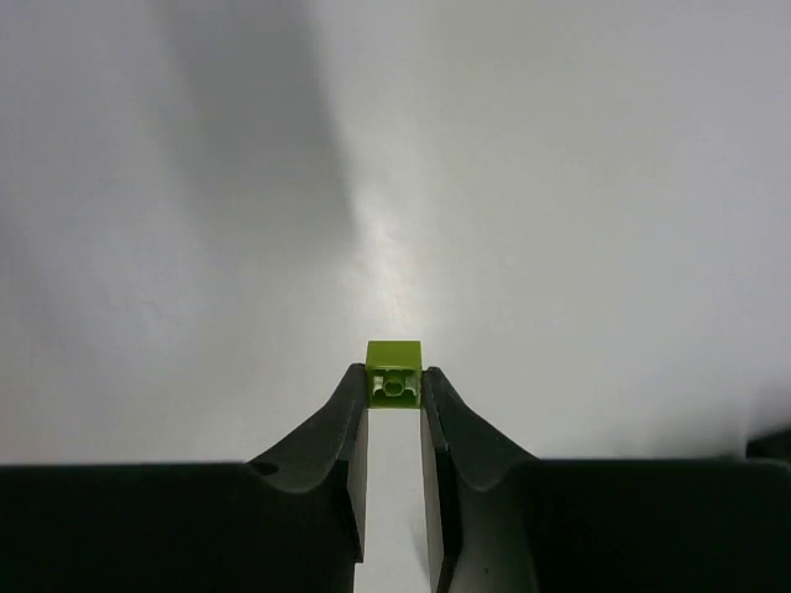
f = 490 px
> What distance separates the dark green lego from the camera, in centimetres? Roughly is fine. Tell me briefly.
From the viewpoint of this photo, the dark green lego is 13 centimeters away.
